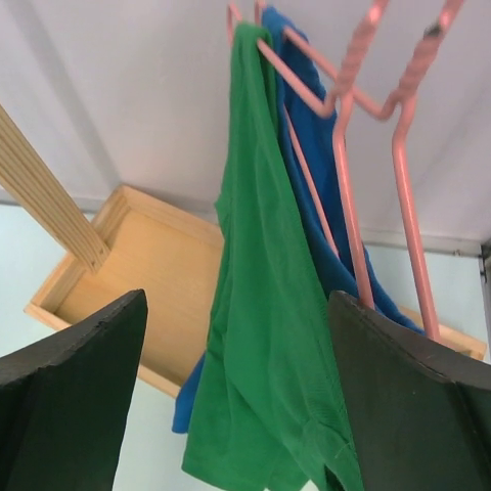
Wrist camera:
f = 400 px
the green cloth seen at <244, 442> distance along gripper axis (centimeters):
3
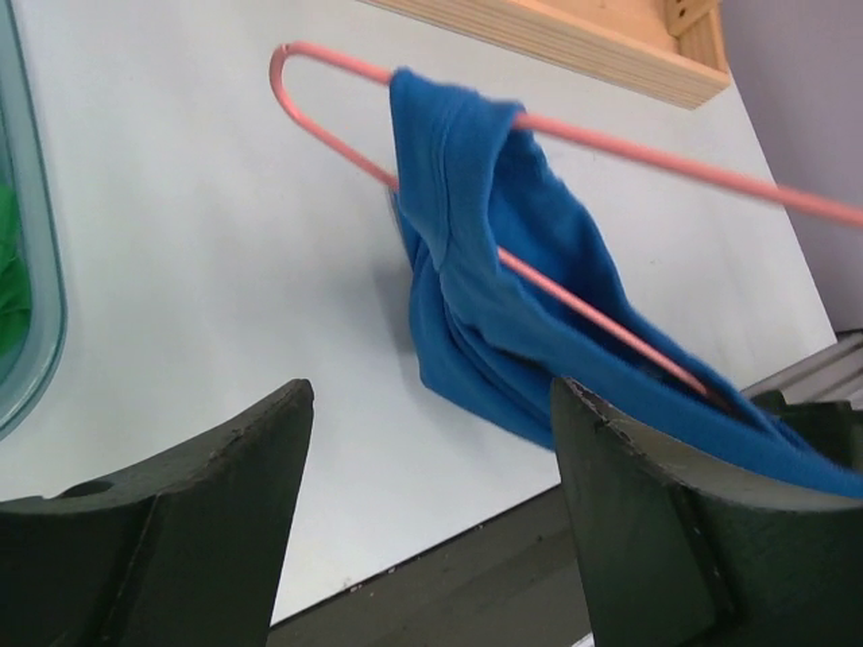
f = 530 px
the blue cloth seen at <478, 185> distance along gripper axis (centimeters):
6
